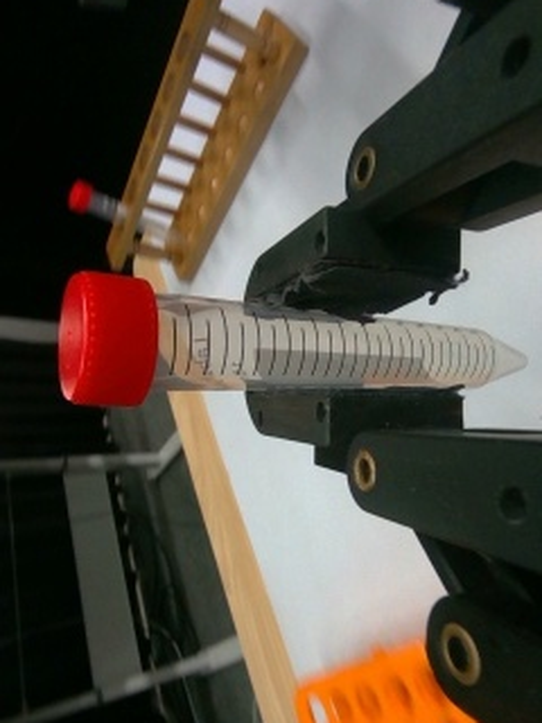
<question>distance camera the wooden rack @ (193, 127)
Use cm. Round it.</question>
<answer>46</answer>
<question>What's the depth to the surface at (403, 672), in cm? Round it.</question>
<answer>22</answer>
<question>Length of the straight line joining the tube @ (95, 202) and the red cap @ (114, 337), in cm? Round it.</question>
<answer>42</answer>
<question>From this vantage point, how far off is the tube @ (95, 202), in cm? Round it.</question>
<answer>43</answer>
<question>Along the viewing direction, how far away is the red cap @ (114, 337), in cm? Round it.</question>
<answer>6</answer>
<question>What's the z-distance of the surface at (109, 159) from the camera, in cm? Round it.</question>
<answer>114</answer>
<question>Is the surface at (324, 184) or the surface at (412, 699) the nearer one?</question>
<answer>surface at (412, 699)</answer>
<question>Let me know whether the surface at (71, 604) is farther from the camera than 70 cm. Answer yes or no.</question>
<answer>yes</answer>
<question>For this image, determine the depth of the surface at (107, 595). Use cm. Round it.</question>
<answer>155</answer>
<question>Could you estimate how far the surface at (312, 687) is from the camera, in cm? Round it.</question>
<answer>27</answer>
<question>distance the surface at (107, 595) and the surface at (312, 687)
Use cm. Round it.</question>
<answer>152</answer>
